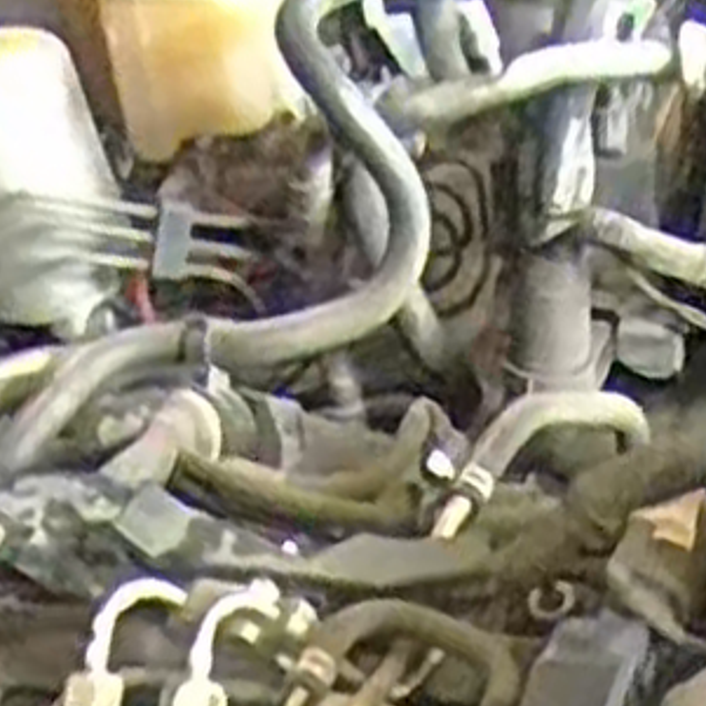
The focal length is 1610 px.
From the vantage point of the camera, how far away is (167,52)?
2.503 feet

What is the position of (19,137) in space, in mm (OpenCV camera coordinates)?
(-151, -98, 761)

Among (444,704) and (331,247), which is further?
(331,247)

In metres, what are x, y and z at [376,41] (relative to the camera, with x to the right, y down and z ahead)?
(0.011, -0.131, 0.689)

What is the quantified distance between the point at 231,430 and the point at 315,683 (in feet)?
0.66

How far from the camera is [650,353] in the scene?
71.6 cm

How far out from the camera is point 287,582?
0.53 meters

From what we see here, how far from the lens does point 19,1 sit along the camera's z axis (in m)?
0.80

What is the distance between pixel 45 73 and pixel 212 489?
232mm

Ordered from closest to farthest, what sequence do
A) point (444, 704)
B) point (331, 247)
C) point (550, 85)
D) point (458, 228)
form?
point (444, 704)
point (550, 85)
point (331, 247)
point (458, 228)

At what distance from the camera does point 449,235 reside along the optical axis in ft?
2.77

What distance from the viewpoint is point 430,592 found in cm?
52.3

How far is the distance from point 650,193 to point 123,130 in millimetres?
267

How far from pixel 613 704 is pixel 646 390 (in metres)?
0.37

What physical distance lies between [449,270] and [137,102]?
0.599 ft

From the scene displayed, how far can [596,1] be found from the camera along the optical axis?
707 mm

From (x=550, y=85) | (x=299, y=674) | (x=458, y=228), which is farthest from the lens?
(x=458, y=228)

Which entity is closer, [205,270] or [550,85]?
[550,85]

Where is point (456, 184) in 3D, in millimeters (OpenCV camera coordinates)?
(54, -87, 833)

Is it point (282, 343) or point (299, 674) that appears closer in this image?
point (299, 674)

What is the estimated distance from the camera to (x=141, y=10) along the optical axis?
74.7 centimetres

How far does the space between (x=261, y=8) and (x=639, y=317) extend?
8.66 inches

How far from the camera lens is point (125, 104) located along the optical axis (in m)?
0.80
